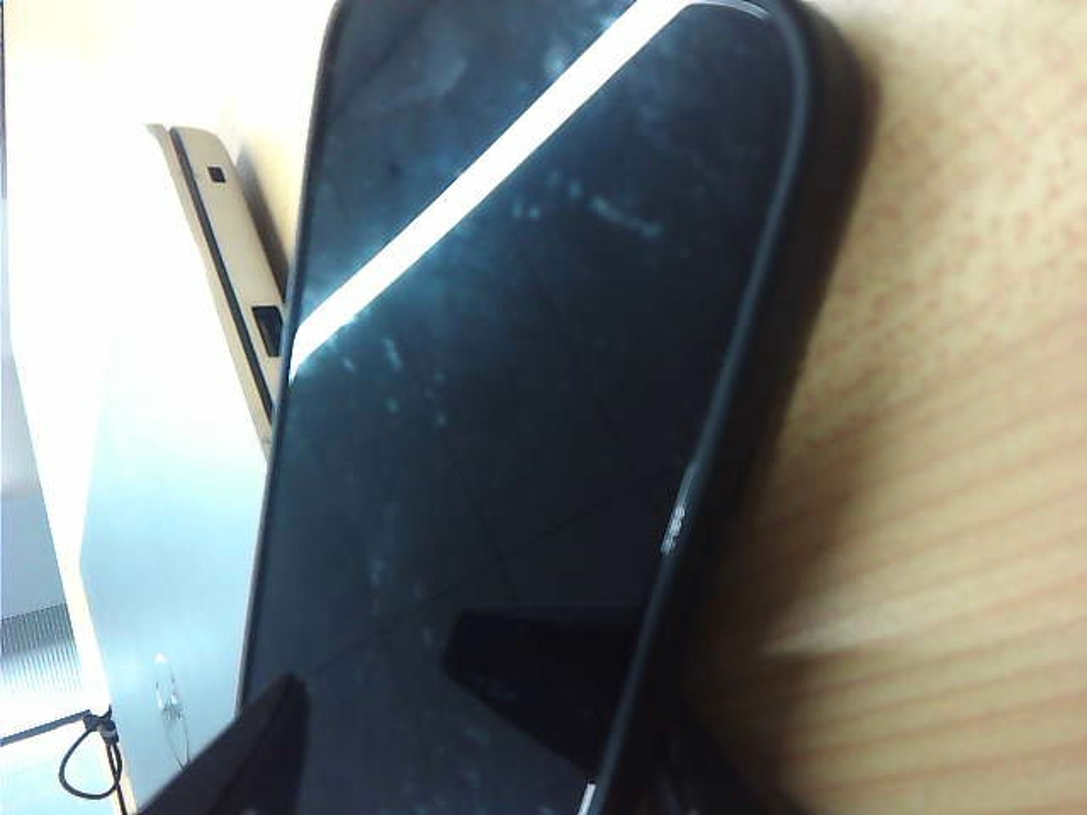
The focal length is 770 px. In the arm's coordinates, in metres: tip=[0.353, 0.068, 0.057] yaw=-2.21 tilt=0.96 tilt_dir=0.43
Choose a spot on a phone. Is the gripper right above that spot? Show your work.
Phone: at (525, 408)
Going straight down, the gripper lands at: (481, 705)
Offset right in the image ≈ 0.006 m
Offset up in the image ≈ 0.038 m
Image right, in the arm's axes = (cos(yaw), sin(yaw)) = (cos(-2.21), sin(-2.21)) = (-0.597, -0.803)
Image up, in the arm's axes = (-sin(yaw), cos(yaw)) = (0.803, -0.597)
Move = offset right * image right + offset up * image up = 0.006 * (-0.597, -0.803) + 0.038 * (0.803, -0.597) = (0.027, -0.028) m
New position = tip + move = (0.353, 0.068) + (0.027, -0.028) = (0.380, 0.040) m
Length of the move = sqrt(0.027^2 + (-0.028)^2) = 0.039 m
Lined up (within 0.02 m)? 0.039 >= 0.02, so no
